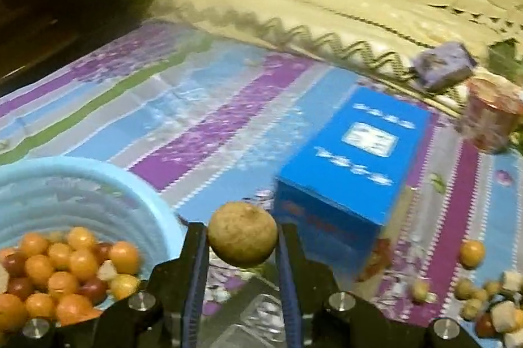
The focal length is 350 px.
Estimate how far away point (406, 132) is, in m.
0.283
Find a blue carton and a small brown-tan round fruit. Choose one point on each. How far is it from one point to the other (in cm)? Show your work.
Blue carton: at (351, 167), depth ≈ 24.7 cm
Small brown-tan round fruit: at (243, 233), depth ≈ 11.4 cm
Gap across the image ≈ 8.4 cm
Depth gap = 24.7 - 11.4 = 13.3 cm
Total distance = sqrt(gap across the image^2 + depth gap^2) = sqrt(8.4^2 + 13.3^2) = 15.7 cm
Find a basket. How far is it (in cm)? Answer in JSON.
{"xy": [107, 184], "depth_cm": 38.2}
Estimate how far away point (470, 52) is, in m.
0.720
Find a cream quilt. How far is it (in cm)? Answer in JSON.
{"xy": [356, 8], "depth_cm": 89.1}
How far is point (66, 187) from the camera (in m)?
0.398
